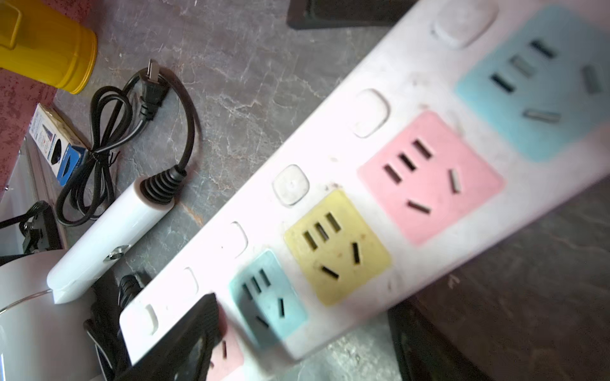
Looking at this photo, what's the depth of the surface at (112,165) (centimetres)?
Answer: 25 cm
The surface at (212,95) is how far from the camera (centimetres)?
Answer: 18 cm
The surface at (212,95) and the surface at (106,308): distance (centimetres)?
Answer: 23 cm
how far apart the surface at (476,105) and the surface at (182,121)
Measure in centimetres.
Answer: 21 cm
